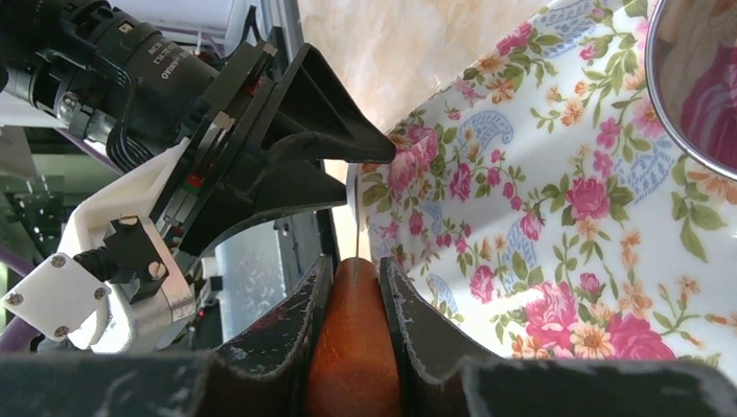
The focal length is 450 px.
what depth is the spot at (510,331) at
Approximately 209 millimetres.
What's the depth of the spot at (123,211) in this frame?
Approximately 153 millimetres.
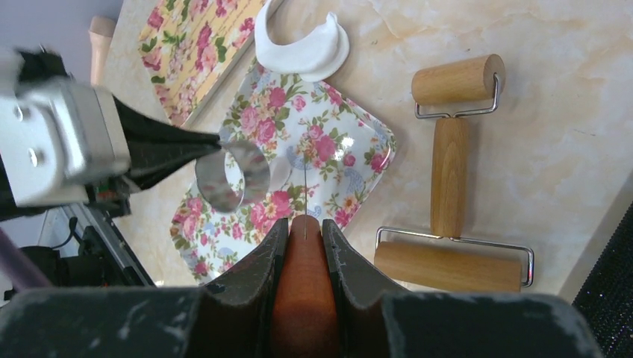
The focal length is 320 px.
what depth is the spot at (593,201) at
Approximately 215 millimetres.
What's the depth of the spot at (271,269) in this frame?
Approximately 87 millimetres.
